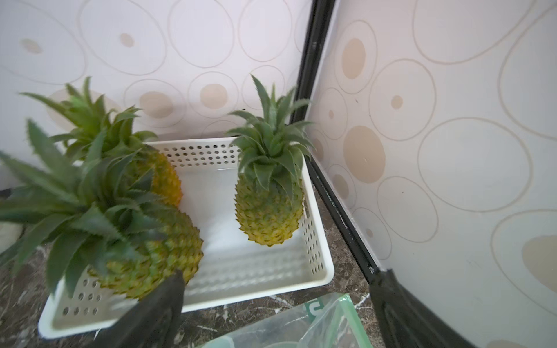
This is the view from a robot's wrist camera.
lateral delta fingertips to the white basket @ x=205, y=154 It's 5.8 inches left.
How far does the hand have to reach forward to get level with the pineapple @ x=269, y=208? 5.4 inches along the approach axis.
how much do we shift the wrist sideways to center the fingers on the pineapple @ x=269, y=208 0.5 inches left, approximately.
